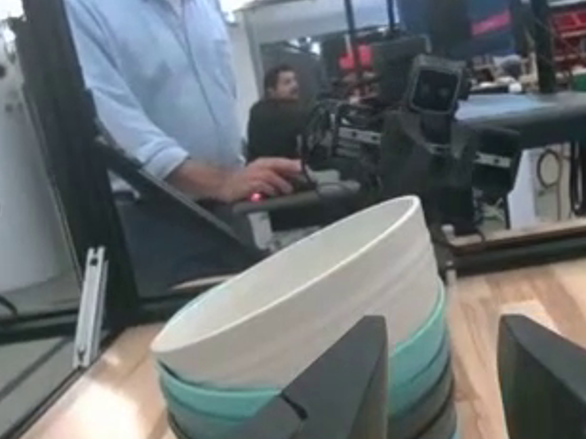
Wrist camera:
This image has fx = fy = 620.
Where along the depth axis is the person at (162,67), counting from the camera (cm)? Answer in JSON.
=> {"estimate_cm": 128.1}
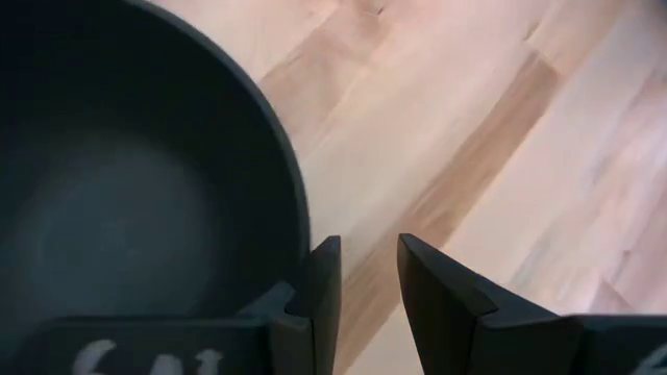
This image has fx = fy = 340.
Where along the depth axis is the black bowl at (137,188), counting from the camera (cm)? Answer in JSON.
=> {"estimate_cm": 15.6}
